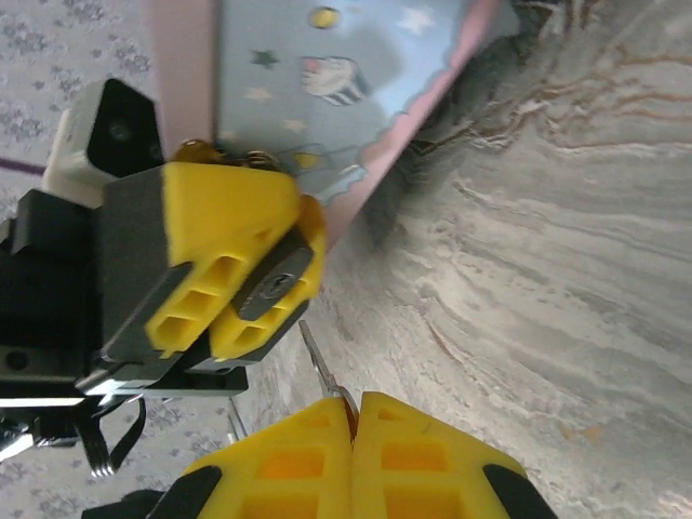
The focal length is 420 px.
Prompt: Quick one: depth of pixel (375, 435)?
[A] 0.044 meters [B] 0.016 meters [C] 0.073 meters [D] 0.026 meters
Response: C

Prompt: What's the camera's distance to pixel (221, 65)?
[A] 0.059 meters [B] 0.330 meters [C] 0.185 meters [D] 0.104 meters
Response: D

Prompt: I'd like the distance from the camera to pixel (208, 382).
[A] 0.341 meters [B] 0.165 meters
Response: B

